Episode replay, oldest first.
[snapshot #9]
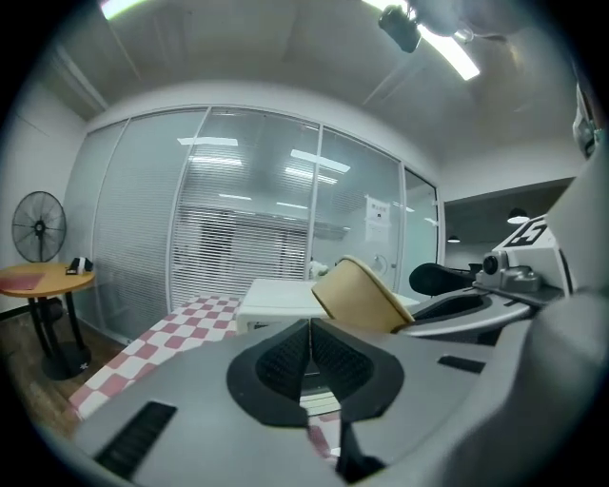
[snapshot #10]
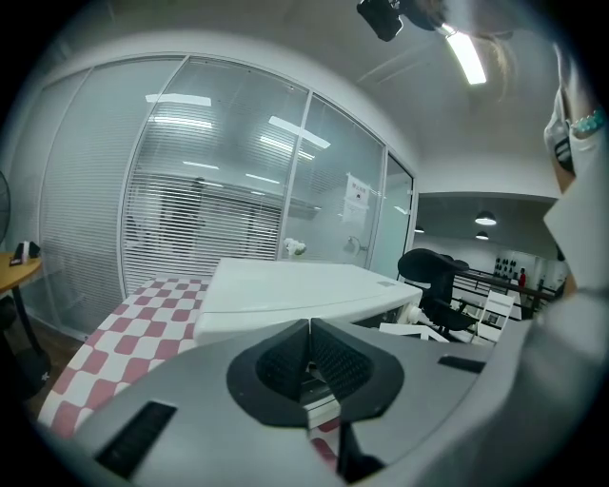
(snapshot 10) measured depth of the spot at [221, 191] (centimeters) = 76.2
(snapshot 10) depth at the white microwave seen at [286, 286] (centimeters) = 21.6
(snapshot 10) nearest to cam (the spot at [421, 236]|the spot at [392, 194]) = spot at [392, 194]
